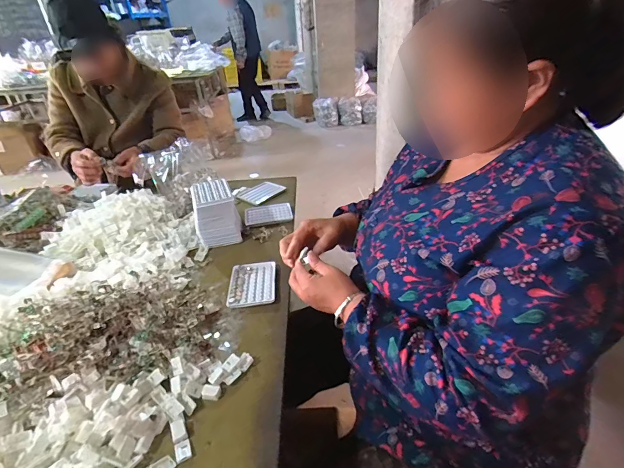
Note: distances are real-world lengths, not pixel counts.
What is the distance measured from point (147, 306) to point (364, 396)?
0.44m

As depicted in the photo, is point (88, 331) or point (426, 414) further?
point (88, 331)

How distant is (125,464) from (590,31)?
793mm

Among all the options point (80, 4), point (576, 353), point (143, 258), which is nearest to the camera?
point (576, 353)

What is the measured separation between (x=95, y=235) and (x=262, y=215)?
15.86 inches

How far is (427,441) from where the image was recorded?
1.896ft

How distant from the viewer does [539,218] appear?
0.40m

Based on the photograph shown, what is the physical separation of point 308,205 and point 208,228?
173.5 cm

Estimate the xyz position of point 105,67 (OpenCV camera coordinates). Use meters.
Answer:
(-0.657, -0.531, 1.167)

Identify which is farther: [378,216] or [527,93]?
[378,216]

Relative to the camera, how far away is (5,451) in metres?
0.46

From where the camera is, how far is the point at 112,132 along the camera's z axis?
4.227 ft

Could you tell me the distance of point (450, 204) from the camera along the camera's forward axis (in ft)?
1.72

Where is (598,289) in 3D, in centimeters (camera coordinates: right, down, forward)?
(32.0, 6.2, 38.6)

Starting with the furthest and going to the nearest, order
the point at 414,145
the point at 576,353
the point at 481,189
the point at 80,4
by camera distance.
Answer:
the point at 80,4 > the point at 414,145 > the point at 481,189 > the point at 576,353

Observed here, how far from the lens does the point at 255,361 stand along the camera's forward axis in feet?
1.99

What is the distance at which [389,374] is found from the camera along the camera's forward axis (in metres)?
0.49

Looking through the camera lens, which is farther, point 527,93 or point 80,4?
point 80,4

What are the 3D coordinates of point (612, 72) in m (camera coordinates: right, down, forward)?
(0.395, -0.212, 0.454)

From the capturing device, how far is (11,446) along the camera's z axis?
1.530 ft

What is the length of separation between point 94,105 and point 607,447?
2.04m

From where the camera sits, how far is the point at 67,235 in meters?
0.87

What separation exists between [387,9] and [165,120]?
2.907 feet
